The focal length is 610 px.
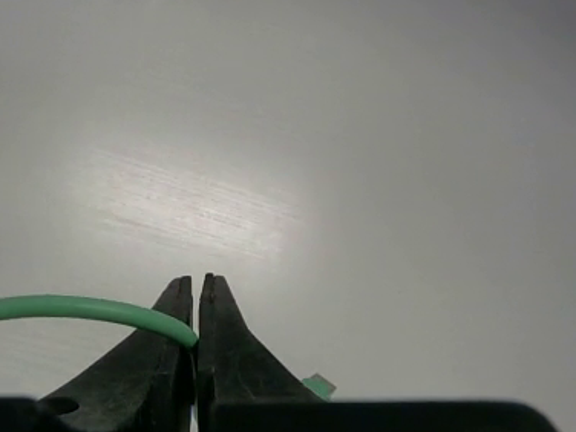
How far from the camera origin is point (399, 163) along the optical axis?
0.54 metres

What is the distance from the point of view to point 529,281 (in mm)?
572

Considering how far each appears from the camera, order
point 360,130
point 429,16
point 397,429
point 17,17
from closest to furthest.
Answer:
point 397,429
point 17,17
point 360,130
point 429,16

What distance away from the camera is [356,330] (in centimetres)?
49.3

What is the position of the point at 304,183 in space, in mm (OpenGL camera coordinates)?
(12, 27, -497)

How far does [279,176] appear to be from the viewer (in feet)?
1.61

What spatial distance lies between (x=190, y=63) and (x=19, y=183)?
0.537 feet

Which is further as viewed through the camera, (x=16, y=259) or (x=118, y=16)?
(x=118, y=16)

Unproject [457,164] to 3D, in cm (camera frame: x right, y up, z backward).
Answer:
(15.1, 4.6, -56.3)

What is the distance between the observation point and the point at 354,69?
0.54 meters

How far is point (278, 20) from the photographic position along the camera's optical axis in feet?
1.69

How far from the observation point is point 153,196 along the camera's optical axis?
445mm

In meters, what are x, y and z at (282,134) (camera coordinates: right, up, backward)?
(-0.005, 0.067, -0.498)

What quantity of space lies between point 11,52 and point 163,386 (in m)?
0.41

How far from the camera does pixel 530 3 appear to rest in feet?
2.09

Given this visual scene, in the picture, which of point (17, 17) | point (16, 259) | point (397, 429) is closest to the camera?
point (397, 429)

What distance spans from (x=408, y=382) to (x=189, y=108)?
0.28m

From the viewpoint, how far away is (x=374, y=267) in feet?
1.67

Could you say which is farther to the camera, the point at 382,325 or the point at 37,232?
the point at 382,325

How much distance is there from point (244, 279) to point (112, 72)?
18.7 centimetres

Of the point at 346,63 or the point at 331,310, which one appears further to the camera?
the point at 346,63

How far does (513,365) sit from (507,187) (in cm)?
16.0

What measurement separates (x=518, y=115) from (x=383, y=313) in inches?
9.68
